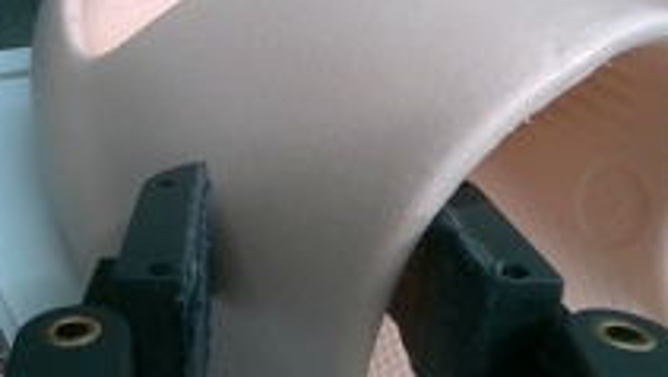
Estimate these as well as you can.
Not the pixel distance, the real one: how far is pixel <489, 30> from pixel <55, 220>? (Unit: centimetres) ~11.0 centimeters
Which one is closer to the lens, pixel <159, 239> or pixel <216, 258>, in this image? Pixel <159, 239>
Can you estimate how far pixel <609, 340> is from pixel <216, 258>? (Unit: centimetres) ~5.6 centimeters
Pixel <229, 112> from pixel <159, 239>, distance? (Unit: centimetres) ~3.6 centimeters
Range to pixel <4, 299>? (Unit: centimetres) ~13.8 centimeters
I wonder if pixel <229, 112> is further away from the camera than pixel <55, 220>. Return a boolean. False
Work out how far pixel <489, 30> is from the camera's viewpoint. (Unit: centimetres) ~9.9 centimeters
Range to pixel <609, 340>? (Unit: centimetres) ~7.3 centimeters
